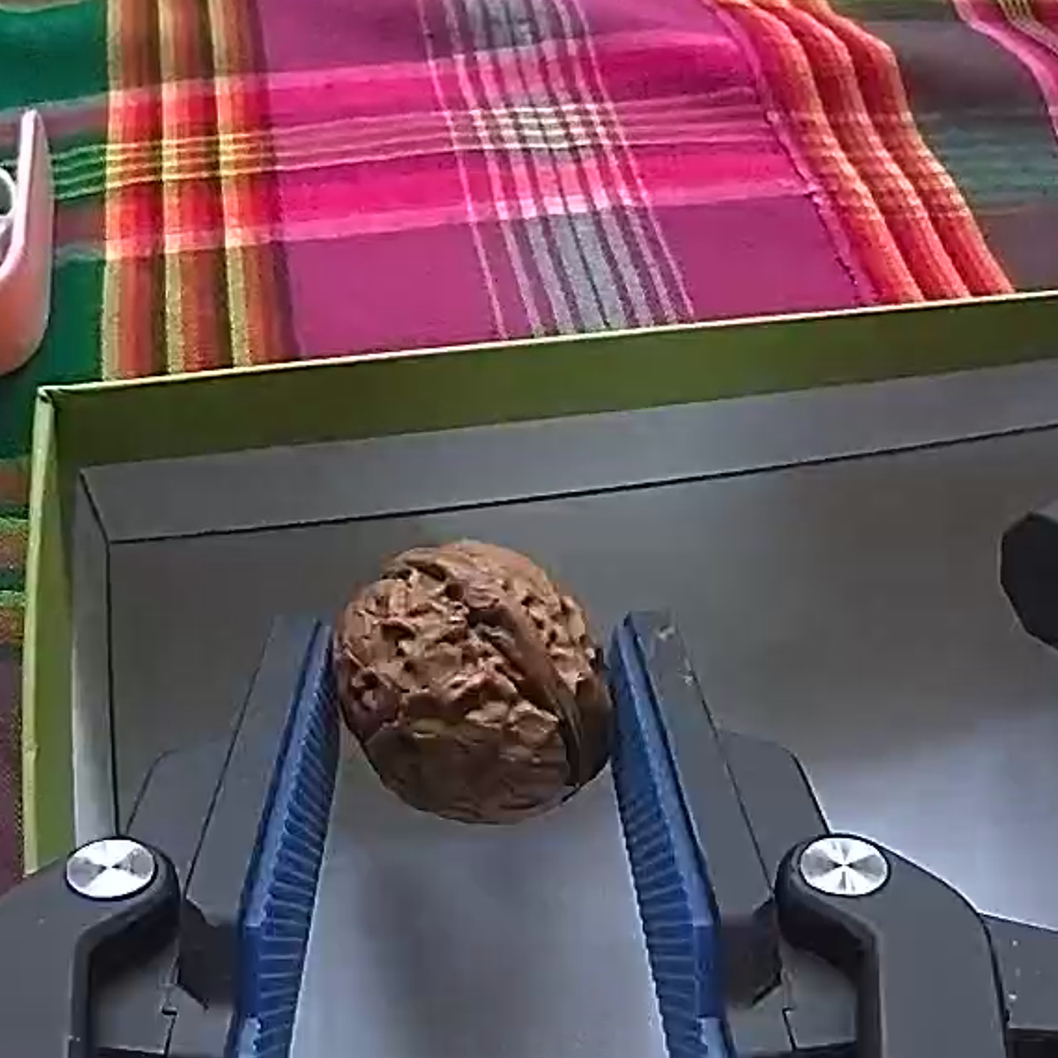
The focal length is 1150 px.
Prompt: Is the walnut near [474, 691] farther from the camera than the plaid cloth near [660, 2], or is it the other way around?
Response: The plaid cloth.

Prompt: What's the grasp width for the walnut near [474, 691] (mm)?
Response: Roughly 26 millimetres.

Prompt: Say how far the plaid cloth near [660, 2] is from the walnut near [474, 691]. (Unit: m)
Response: Roughly 0.177 metres.

